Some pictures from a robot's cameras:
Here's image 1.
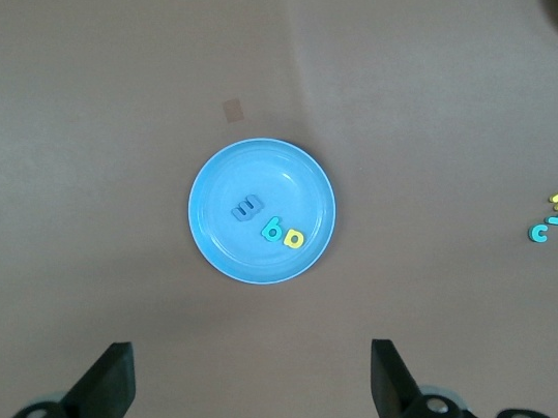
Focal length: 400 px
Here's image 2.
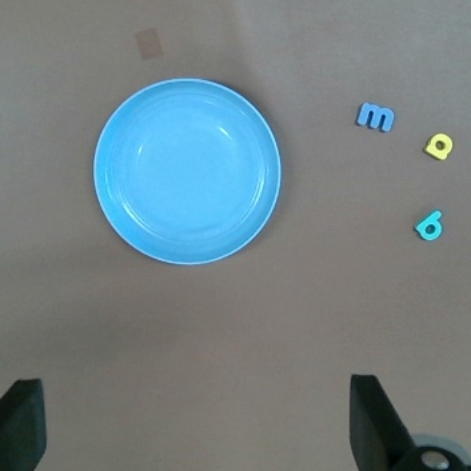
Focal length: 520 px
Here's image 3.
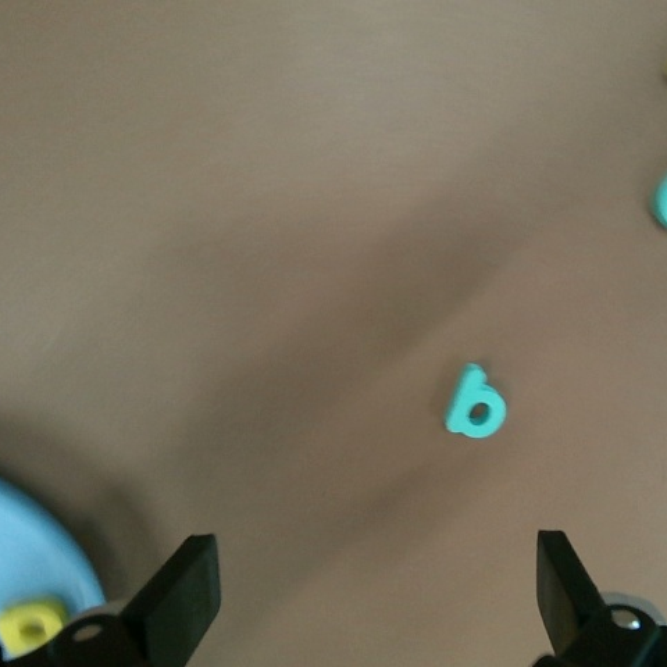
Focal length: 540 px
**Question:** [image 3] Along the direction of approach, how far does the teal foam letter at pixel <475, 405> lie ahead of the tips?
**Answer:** 86 mm

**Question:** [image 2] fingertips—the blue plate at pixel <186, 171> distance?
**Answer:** 414 mm

